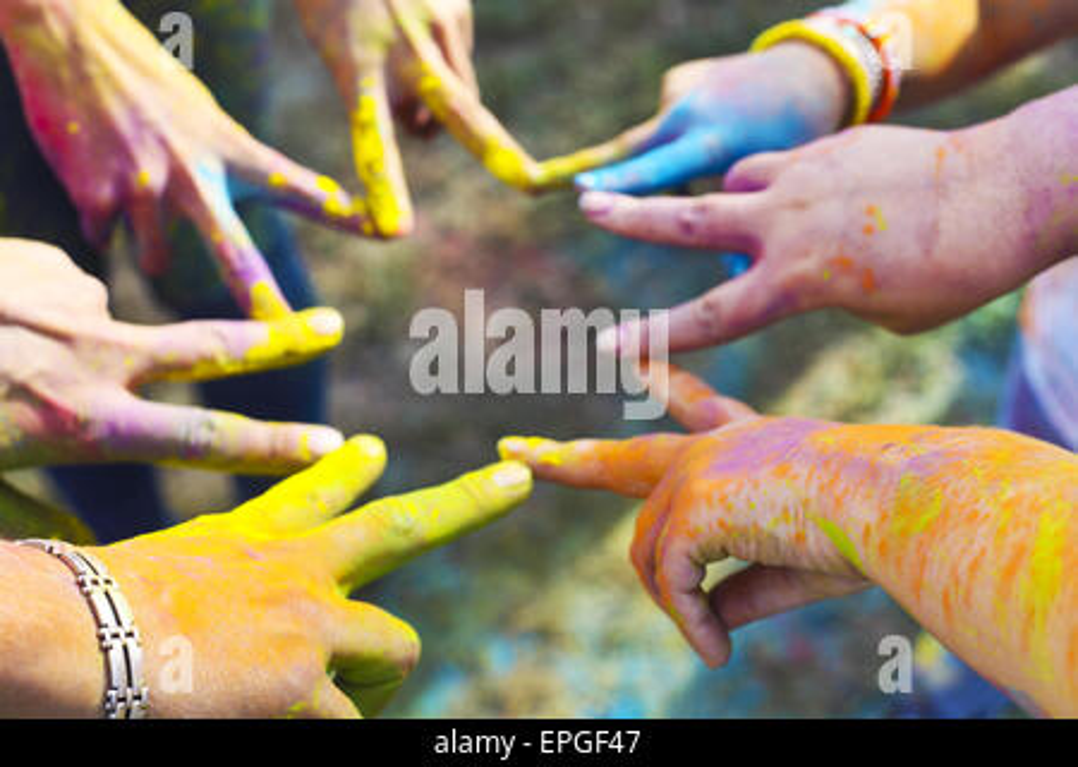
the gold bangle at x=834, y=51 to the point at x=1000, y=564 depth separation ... 9.5 inches
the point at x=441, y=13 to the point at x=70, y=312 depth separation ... 5.0 inches
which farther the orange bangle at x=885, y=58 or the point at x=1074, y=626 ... the orange bangle at x=885, y=58
